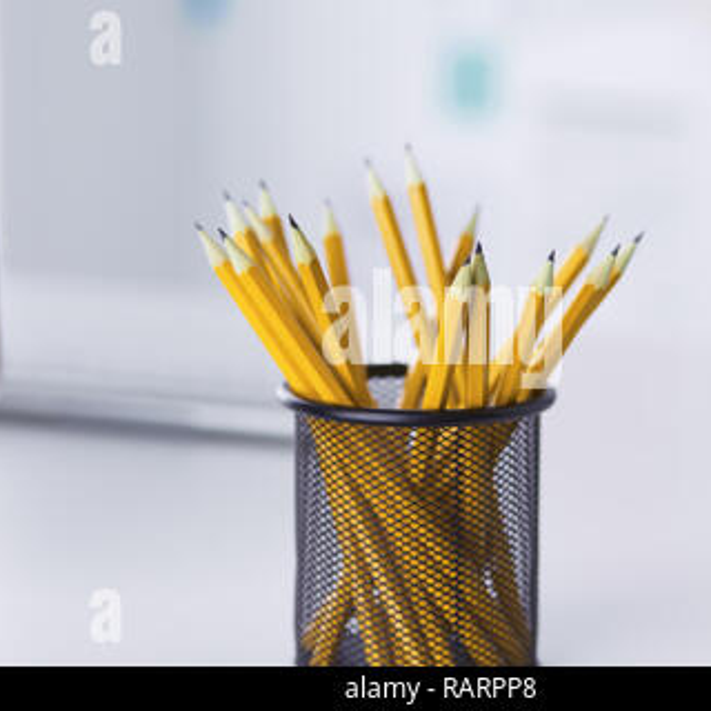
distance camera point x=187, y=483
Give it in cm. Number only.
86.3
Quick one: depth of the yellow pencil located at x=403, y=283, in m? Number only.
0.666
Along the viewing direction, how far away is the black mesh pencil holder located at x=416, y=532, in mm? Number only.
628
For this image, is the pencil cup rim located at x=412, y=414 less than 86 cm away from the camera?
yes
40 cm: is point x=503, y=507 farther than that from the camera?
yes
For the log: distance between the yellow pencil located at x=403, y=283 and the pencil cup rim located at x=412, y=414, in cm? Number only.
6.8
